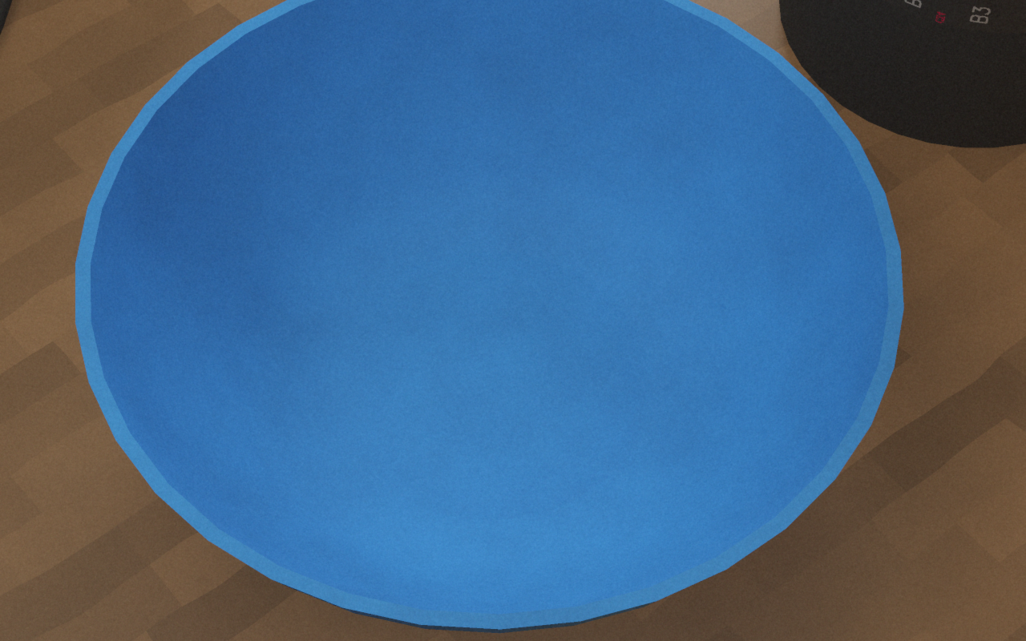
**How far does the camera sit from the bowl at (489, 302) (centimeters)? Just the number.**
48.0

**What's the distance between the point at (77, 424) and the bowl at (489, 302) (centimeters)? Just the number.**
9.3

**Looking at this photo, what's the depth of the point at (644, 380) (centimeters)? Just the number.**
46.9

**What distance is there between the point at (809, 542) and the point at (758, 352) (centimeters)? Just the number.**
4.2

